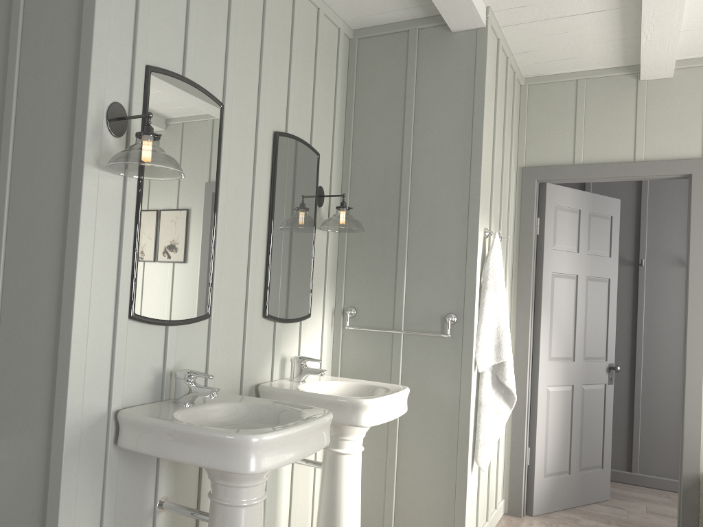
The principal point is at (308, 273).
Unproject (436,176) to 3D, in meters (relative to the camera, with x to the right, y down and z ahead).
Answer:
(0.65, -0.49, 3.11)

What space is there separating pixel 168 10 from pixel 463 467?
2384 mm

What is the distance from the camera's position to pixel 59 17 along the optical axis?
1.89 meters

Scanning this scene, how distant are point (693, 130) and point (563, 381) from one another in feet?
5.52

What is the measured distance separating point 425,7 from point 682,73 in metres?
1.64

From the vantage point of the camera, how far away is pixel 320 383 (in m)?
2.87

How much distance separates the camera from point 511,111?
3.67 meters

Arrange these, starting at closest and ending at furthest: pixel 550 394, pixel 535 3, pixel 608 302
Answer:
pixel 535 3, pixel 550 394, pixel 608 302

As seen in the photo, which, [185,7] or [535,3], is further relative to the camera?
[535,3]

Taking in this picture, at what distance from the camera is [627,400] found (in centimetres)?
469

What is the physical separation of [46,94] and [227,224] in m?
0.81

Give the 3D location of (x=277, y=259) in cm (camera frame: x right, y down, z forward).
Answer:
(-14, -6, 274)

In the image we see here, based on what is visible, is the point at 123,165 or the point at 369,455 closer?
the point at 123,165

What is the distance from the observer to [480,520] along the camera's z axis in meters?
3.20

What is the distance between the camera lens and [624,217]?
15.7 feet

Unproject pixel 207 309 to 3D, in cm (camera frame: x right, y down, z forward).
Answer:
(-39, 14, 230)

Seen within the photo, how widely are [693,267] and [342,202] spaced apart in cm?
205

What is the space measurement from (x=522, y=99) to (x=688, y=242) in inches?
51.7

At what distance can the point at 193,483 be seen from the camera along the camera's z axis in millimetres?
2292

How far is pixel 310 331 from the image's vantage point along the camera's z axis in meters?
3.08

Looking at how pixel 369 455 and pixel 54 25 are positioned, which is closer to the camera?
pixel 54 25

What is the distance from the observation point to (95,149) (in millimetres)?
1817

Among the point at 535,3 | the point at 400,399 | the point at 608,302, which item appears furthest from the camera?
the point at 608,302
